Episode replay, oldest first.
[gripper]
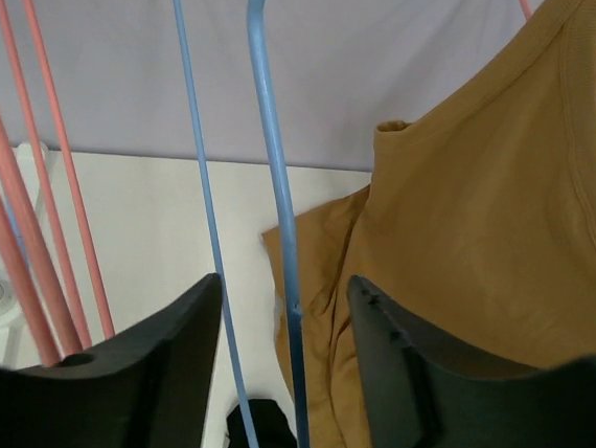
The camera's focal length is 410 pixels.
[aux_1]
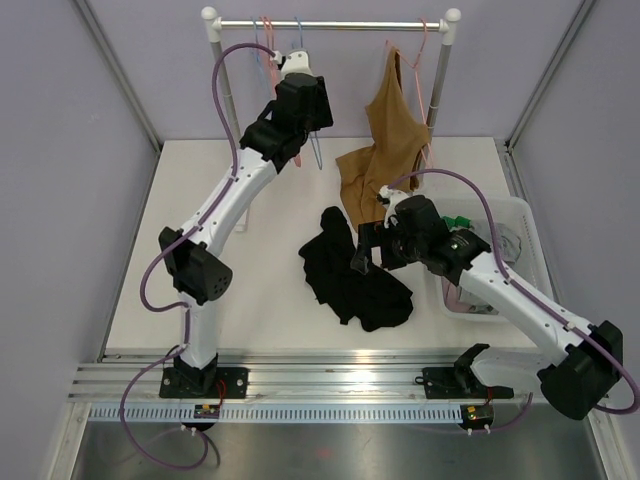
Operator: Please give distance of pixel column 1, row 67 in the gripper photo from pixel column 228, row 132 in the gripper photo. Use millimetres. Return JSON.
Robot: {"answer_mm": 227}
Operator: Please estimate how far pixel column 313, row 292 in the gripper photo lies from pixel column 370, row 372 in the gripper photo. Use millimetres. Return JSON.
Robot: {"answer_mm": 375}
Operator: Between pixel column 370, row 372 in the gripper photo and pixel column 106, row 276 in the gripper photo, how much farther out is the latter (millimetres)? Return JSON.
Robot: {"answer_mm": 340}
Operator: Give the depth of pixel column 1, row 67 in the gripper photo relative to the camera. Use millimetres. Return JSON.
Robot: {"answer_mm": 374}
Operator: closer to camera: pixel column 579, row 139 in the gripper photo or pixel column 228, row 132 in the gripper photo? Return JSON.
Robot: {"answer": "pixel column 579, row 139 in the gripper photo"}
